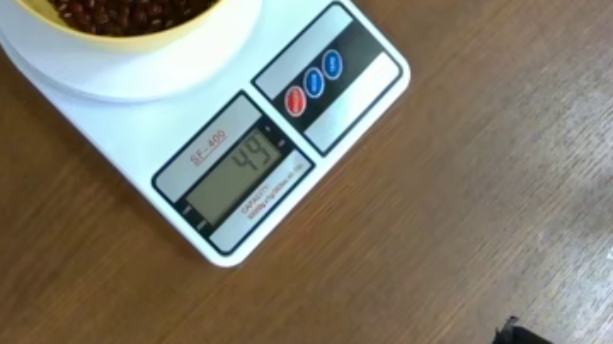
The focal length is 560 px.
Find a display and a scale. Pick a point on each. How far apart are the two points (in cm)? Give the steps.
Display: pixel (251, 157), depth ≈ 28.7 cm
Scale: pixel (222, 118), depth ≈ 28.6 cm
Offset in the image plane ≈ 2.5 cm
Depth offset = 28.7 − 28.6 = 0.1 cm
Total distance = √(offset in the image plane² + depth offset²) = √(2.5² + 0.1²) = 2.5 cm
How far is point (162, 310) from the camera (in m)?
0.289
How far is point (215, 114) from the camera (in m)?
0.285
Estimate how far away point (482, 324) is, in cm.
29.9
